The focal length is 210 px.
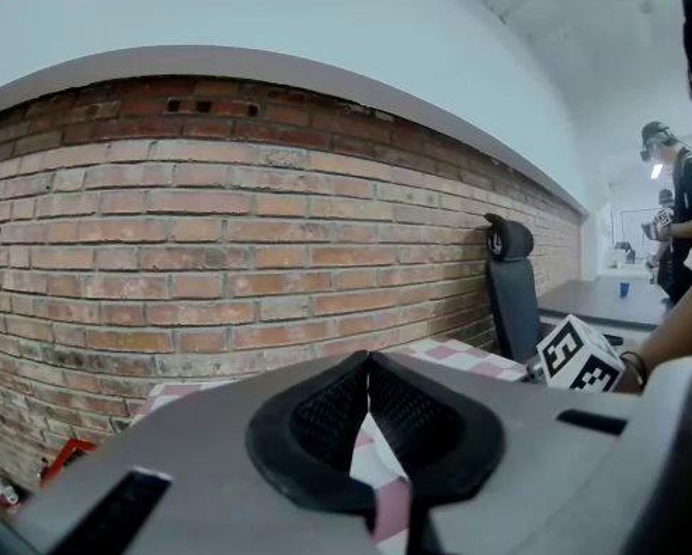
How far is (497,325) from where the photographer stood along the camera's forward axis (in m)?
0.53

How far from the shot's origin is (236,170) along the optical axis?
16.02 inches

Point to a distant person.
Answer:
(684, 193)

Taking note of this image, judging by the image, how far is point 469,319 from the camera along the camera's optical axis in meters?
0.73

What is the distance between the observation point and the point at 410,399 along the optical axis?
0.08m

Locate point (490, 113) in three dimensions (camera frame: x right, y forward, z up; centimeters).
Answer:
(51.5, 52.1, 58.0)

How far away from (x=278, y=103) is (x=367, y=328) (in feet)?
2.05

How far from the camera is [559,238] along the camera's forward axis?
1162 millimetres

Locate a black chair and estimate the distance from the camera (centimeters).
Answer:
[513, 291], 56.8 centimeters

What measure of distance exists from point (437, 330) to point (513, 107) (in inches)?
40.47

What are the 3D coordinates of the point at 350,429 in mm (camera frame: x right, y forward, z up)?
(1, 95, -75)

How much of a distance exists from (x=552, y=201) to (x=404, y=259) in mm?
1493

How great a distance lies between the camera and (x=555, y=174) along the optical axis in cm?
80.3

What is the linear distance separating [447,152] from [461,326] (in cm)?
64.2

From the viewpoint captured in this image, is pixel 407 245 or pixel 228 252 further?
pixel 407 245

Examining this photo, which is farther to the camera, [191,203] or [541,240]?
[541,240]

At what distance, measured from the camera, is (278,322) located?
0.48m

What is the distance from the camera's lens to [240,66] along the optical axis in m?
0.30

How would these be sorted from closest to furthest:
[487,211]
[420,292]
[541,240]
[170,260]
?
[170,260], [420,292], [487,211], [541,240]
